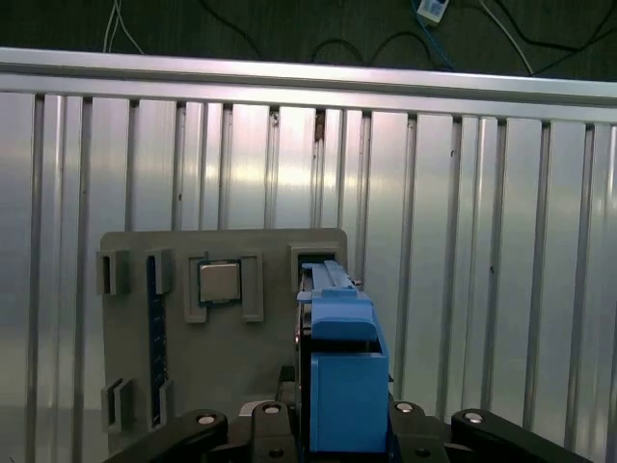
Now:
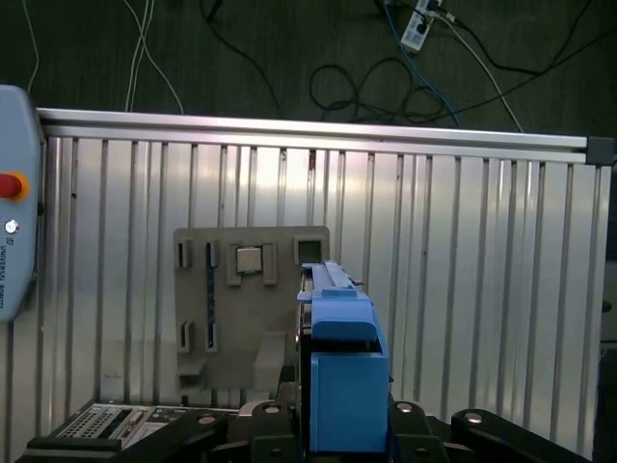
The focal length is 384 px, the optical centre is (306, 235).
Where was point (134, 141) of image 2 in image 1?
[39, 94]
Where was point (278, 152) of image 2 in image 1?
[266, 113]
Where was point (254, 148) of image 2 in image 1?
[227, 105]
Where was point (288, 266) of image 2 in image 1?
[282, 295]
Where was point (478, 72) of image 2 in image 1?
[506, 49]
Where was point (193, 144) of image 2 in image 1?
[132, 99]
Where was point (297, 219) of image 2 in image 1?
[296, 221]
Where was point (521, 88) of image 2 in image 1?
[556, 67]
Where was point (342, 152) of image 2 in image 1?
[367, 114]
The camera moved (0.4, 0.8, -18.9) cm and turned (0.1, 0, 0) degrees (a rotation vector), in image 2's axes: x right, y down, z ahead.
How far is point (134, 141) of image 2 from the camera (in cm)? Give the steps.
Match in image 1: (39, 94)
Lens distortion: small
Corrected for the turn = (39, 94) rotated by (-0.1, 0, 0) degrees = (39, 95)
Shift in x = 39 − 134 = -95 px
Pixels from centre = 39 − 306 = -267 px
Depth = (focal length × move right − pixels from centre × move ahead) ÷ shift = (384 × 0.4 − (-267) × (-18.9)) ÷ (-95) = (153.6 − 5046.3) ÷ (-95) = -4892.7 ÷ (-95) = 51.5 cm
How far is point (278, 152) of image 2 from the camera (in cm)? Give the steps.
Match in image 1: (266, 113)
Lens distortion: small
Corrected for the turn = (266, 113) rotated by (-0.1, 0, 0) degrees = (266, 114)
Shift in y = 114 − 152 = -38 px
Pixels from centre = 114 − 235 = -121 px
Depth = (focal length × move down − pixels from centre × move ahead) ÷ shift = (384 × 0.8 − (-121) × (-18.9)) ÷ (-38) = (307.2 − 2286.9) ÷ (-38) = -1979.7 ÷ (-38) = 52.1 cm
